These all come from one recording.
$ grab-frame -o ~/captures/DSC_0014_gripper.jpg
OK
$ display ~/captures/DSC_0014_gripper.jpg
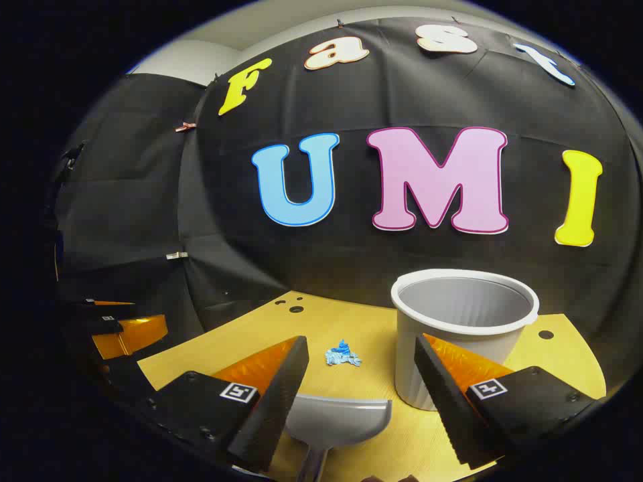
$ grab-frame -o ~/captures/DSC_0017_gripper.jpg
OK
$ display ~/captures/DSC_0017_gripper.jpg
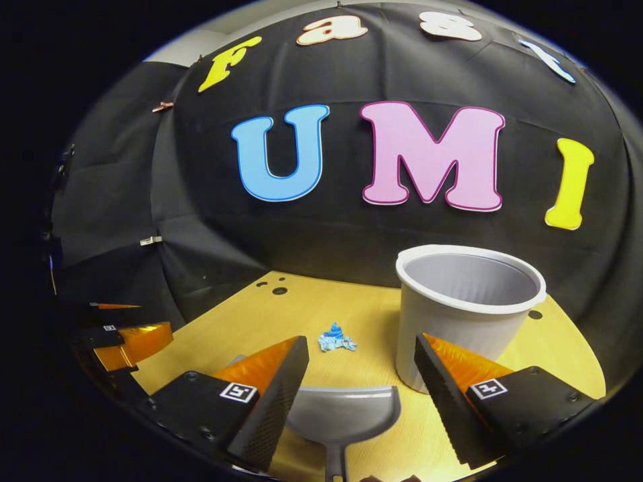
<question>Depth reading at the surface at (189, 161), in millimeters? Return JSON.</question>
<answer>{"result_mm": 794}</answer>
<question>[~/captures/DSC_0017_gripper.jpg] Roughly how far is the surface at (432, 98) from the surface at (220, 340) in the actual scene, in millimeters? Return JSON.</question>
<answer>{"result_mm": 852}</answer>
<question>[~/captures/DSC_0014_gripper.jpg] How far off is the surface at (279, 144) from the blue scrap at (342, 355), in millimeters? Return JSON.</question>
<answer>{"result_mm": 759}</answer>
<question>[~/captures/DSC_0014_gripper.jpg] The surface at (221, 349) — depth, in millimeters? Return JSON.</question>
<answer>{"result_mm": 468}</answer>
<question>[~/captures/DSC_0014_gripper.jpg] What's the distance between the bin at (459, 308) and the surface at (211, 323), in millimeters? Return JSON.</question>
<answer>{"result_mm": 963}</answer>
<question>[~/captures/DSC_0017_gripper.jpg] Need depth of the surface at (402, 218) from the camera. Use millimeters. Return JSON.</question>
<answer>{"result_mm": 527}</answer>
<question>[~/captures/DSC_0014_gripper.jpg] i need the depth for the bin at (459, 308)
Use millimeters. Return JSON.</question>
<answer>{"result_mm": 325}</answer>
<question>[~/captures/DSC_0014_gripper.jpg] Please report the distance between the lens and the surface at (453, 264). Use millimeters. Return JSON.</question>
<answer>{"result_mm": 496}</answer>
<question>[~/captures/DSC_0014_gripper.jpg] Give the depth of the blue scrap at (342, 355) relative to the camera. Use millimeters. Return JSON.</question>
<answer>{"result_mm": 423}</answer>
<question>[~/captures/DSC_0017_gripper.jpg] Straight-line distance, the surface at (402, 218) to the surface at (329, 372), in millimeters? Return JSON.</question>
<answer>{"result_mm": 450}</answer>
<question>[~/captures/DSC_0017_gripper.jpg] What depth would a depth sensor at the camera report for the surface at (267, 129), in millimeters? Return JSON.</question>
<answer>{"result_mm": 586}</answer>
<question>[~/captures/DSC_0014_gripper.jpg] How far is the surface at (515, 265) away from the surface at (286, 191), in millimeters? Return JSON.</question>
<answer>{"result_mm": 763}</answer>
